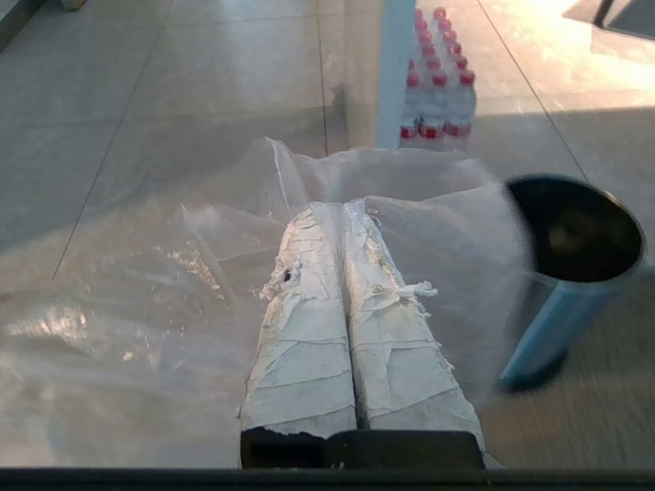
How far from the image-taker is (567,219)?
27.10 inches

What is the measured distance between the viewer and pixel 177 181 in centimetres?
110.3

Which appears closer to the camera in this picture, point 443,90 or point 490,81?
point 443,90

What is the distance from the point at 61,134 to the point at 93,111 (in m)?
0.127

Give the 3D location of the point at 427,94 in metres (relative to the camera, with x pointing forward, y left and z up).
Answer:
(1.026, -0.226, 0.346)

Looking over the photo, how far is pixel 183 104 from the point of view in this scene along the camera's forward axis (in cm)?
132.3

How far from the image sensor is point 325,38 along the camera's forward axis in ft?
5.128

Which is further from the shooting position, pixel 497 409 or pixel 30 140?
pixel 30 140

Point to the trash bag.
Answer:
[144,286]

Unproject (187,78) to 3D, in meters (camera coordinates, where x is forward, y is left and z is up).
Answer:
(1.423, 0.462, 0.552)

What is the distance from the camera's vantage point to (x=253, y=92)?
1356 mm

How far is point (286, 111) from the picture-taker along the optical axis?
1286 mm

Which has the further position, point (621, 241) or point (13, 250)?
point (13, 250)

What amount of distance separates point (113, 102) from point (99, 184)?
0.392 metres

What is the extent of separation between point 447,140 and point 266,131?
0.486m

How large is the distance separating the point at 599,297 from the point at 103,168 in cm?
113.4

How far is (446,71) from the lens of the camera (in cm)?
103.2

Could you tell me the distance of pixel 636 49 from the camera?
148.5 cm
